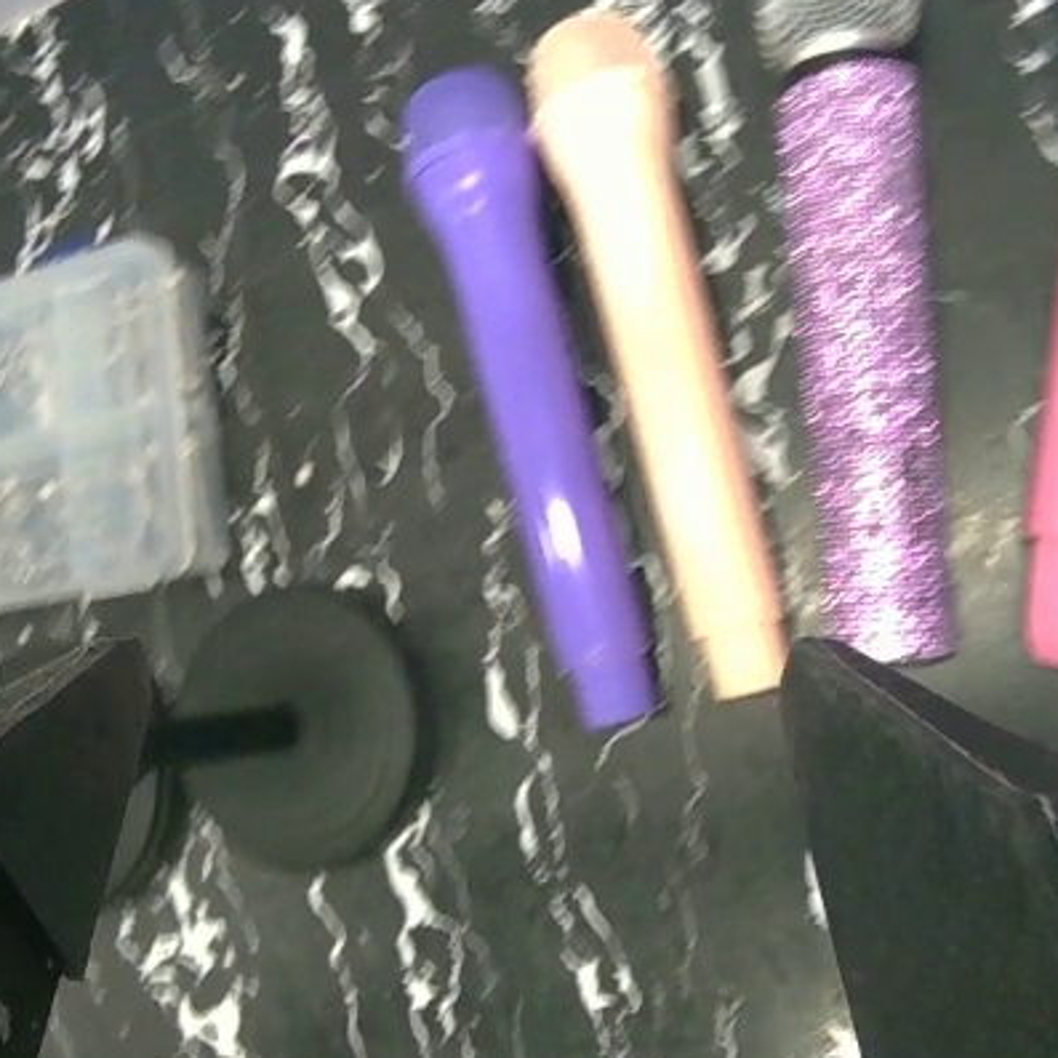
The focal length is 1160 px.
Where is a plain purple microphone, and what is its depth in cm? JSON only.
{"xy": [470, 153], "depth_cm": 39.7}
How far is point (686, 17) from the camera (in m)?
0.418
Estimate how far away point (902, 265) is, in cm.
34.8
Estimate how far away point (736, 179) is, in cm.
40.5
